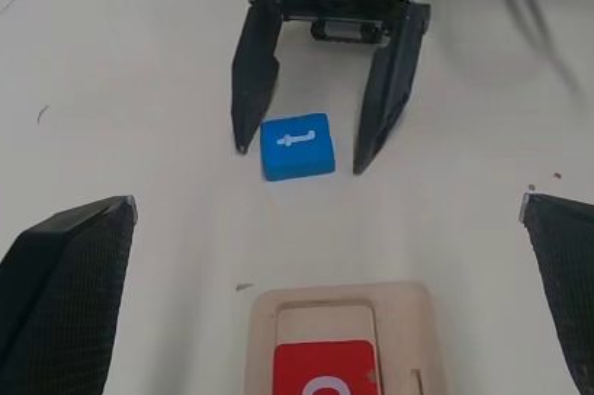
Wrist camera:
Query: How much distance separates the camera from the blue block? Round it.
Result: around 25cm
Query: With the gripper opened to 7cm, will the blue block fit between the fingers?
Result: yep
